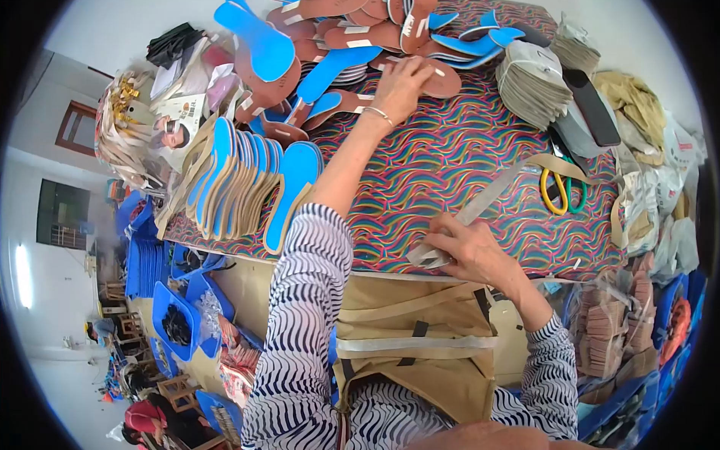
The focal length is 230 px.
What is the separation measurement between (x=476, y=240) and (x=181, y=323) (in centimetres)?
193.6

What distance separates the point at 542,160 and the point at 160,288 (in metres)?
2.17

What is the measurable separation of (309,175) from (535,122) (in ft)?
1.42

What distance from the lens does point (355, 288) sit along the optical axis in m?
0.48

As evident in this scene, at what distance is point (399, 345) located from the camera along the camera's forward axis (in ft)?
1.36

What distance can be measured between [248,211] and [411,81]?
407 millimetres

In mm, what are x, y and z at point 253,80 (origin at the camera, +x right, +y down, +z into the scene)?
(-203, -273, 346)

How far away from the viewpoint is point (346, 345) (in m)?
0.46

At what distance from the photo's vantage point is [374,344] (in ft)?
1.43

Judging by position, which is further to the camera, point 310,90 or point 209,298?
point 209,298

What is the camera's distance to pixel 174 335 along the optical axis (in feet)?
3.86

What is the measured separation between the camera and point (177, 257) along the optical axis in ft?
3.90

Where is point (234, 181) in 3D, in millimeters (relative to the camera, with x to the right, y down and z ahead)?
(-239, -82, 395)

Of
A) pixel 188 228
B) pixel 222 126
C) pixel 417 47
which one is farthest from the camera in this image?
pixel 188 228

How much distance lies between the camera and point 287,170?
428 millimetres

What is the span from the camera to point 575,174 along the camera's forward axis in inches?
10.74

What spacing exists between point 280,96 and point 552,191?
20.57 inches

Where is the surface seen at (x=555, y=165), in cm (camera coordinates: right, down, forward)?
(33.9, -10.1, 28.7)

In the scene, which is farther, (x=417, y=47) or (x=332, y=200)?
(x=417, y=47)

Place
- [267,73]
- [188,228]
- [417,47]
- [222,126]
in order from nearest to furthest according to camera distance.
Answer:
[267,73], [222,126], [417,47], [188,228]

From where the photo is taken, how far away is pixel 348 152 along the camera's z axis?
31.3cm

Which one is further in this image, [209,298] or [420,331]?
[209,298]

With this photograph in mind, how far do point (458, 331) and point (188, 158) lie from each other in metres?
0.86
